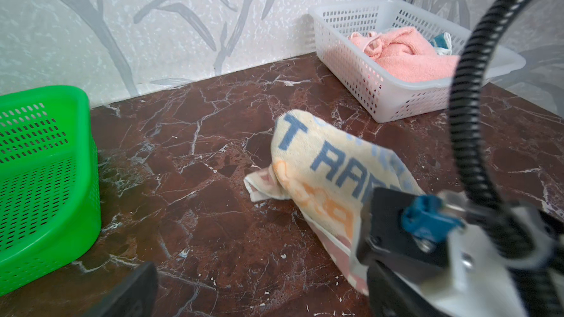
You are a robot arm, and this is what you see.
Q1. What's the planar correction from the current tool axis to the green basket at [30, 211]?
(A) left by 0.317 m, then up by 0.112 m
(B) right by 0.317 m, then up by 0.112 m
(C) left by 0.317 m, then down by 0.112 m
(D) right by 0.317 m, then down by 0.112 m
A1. (C)

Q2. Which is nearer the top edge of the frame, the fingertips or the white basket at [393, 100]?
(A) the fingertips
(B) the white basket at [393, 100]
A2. (B)

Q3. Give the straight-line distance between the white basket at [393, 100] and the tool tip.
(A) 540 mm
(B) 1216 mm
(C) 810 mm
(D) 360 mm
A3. (D)

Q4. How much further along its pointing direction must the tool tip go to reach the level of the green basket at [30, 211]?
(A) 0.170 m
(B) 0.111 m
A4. (A)

